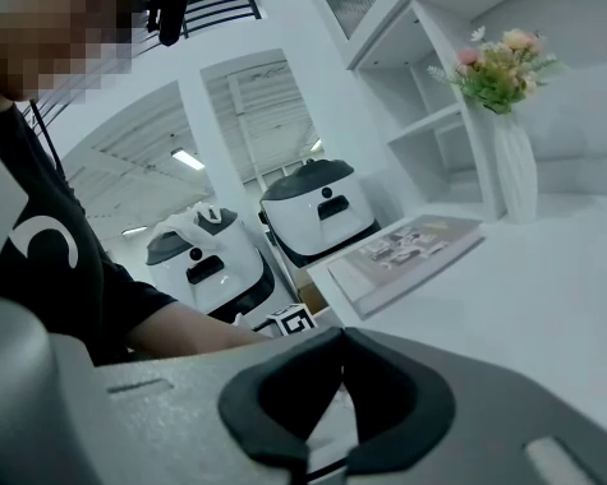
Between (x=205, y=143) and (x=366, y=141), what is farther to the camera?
(x=205, y=143)

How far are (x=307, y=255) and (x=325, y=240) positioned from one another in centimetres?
11.5

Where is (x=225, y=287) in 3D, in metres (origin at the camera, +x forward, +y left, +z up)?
(0.912, 0.374, -0.215)

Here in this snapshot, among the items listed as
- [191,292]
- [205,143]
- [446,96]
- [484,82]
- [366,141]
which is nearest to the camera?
[484,82]

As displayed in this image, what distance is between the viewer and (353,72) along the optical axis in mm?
458

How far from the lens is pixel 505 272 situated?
0.573ft

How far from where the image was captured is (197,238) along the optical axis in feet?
2.655

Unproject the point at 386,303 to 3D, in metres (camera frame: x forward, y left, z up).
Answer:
(0.255, -0.117, -0.090)

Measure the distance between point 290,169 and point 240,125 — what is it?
4.121 ft

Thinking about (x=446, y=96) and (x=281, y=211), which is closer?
(x=446, y=96)

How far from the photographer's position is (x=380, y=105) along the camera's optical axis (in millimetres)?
471

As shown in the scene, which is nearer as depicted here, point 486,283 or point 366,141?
point 486,283

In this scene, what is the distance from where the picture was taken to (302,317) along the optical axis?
0.349 meters

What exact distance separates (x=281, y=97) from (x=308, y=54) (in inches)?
71.13

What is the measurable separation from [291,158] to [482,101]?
151.44 inches

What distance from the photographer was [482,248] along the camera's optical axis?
24.3cm

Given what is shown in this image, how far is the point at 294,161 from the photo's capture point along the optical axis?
373.0cm

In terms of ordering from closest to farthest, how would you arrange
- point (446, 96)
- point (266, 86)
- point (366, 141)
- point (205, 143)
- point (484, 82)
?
point (484, 82) < point (446, 96) < point (366, 141) < point (205, 143) < point (266, 86)

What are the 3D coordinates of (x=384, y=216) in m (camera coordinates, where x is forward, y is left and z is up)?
(1.182, -0.525, 0.172)

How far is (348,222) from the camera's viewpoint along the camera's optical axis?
3.112 ft

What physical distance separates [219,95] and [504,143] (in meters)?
2.926

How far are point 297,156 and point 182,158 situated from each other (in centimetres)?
208.8

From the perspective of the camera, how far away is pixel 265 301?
39.22 inches
